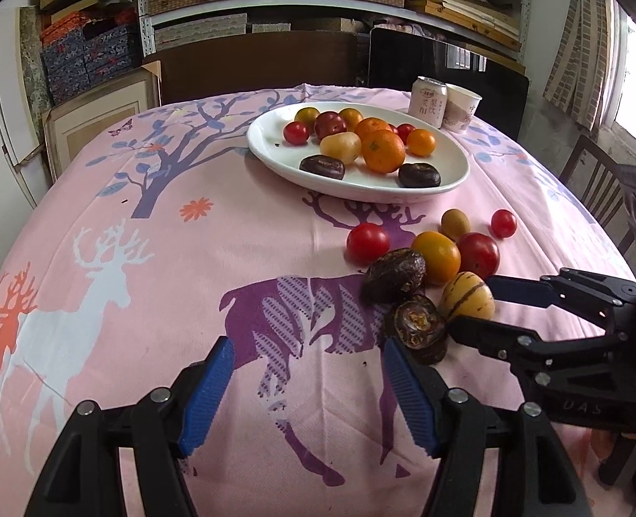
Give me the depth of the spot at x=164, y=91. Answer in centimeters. 84.3 cm.
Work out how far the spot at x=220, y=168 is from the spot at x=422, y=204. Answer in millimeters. 214 mm.
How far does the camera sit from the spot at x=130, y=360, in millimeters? 133 mm.
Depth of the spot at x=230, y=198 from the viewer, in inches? 9.4 in.
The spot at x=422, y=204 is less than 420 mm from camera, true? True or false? True.
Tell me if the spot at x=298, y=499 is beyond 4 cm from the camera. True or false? True.
